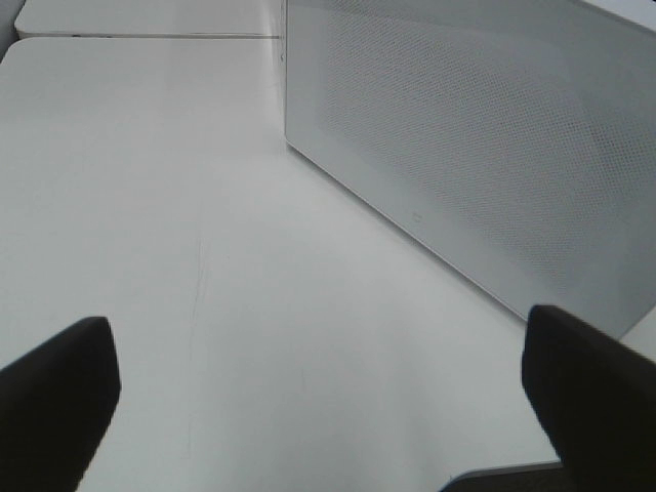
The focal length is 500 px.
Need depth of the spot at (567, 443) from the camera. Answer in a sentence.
The spot at (567, 443) sits about 10.5 centimetres away.
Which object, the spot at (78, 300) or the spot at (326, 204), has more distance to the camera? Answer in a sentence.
My answer is the spot at (326, 204).
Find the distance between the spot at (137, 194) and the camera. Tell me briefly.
51.4 centimetres.
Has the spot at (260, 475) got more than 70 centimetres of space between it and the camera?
No
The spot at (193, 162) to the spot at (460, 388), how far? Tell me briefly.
Around 35.3 centimetres, point to point.
